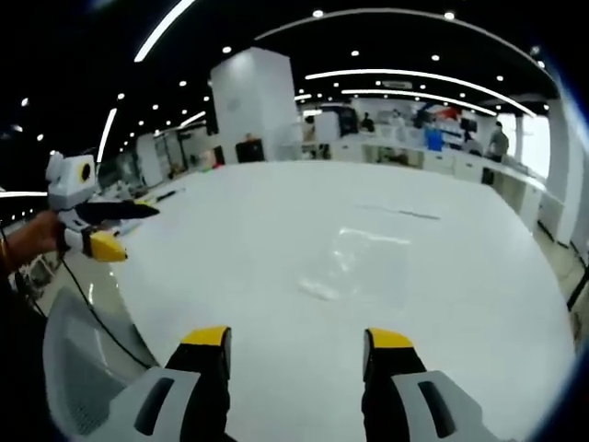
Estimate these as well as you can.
Prompt: Which lies at a shorter distance from the camera: the spot at x=317, y=261 or the spot at x=365, y=113?
Response: the spot at x=317, y=261

Prompt: Which lies at a shorter distance from the camera: the spot at x=336, y=89 or the spot at x=300, y=265?
Response: the spot at x=300, y=265

Prompt: Which lies at a shorter distance from the camera: the spot at x=295, y=303 or the spot at x=363, y=126?
Response: the spot at x=295, y=303

